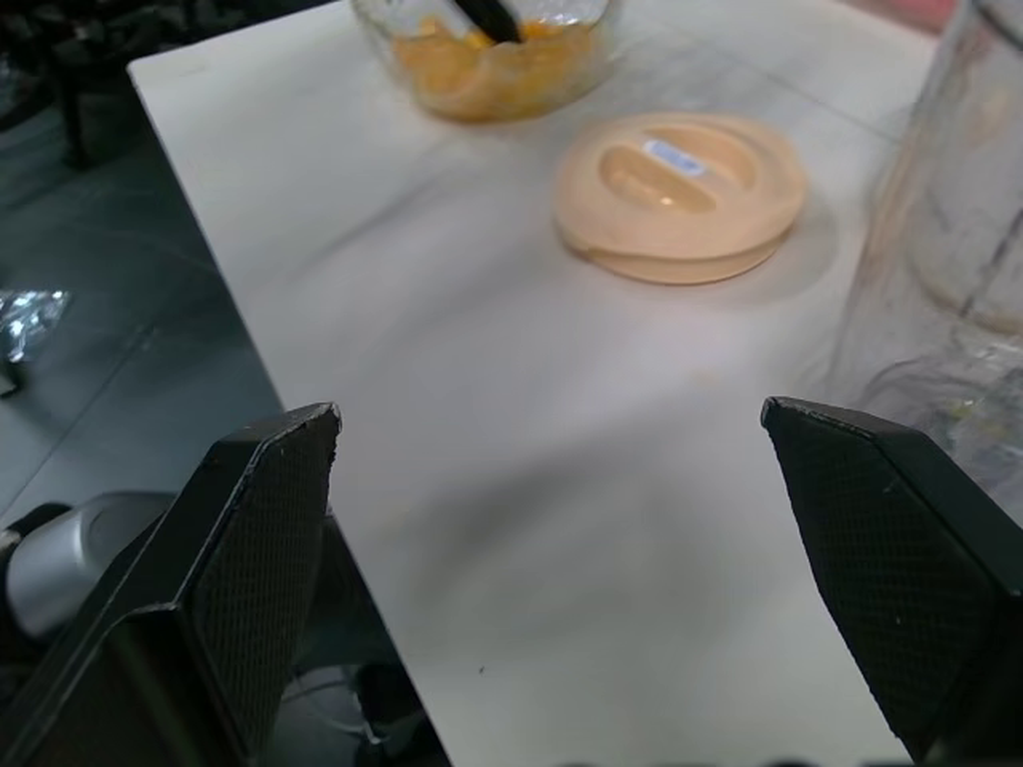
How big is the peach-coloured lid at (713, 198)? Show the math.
Real span: about 13.0 cm
Endpoints: (557, 198), (804, 198)
Span in the image = 804 - 557 = 247 px
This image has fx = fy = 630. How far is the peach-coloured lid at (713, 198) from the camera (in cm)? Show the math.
Distance = focal length * real span / span in the image = 630 * 13.0 / 247 = 33.2 cm
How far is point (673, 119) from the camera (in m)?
0.363
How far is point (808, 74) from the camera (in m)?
0.448
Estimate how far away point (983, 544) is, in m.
0.060
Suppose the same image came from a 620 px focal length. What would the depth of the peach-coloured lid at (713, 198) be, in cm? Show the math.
Distance = focal length * real span / span in the image = 620 * 13.0 / 247 = 32.6 cm
